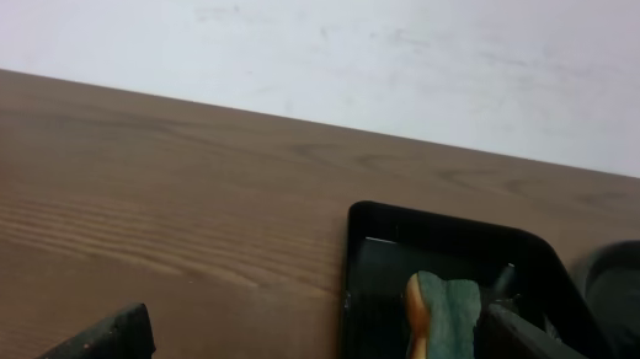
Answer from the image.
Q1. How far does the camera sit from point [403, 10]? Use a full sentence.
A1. The depth of point [403, 10] is 20.4 inches.

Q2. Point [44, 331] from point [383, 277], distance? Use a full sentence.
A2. The actual distance between point [44, 331] and point [383, 277] is close to 9.9 inches.

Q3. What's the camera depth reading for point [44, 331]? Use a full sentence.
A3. From the viewpoint of this photo, point [44, 331] is 10.0 inches away.

